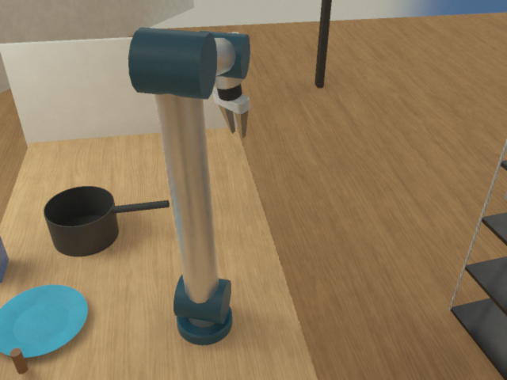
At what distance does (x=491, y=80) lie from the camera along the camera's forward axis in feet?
13.890

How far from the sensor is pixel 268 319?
1303 mm

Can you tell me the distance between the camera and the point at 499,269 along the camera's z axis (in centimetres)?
203.7

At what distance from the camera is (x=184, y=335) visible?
123.6 cm

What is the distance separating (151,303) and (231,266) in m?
0.250

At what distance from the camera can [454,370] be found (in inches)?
77.23

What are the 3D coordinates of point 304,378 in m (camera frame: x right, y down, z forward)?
(0.116, 0.431, 1.164)

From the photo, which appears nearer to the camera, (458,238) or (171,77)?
(171,77)

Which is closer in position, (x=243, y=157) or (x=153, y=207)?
(x=153, y=207)

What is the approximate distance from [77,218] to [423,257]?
1642 mm

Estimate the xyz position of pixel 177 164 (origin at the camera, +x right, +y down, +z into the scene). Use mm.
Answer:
(-136, -46, 917)

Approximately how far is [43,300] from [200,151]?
71.9 cm

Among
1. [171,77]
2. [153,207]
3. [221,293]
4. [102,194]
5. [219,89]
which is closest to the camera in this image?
[171,77]

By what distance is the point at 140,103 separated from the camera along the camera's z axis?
200.3 cm

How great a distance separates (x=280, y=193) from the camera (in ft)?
9.505

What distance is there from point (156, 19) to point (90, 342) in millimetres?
4658

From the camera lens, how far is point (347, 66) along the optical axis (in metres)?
4.458
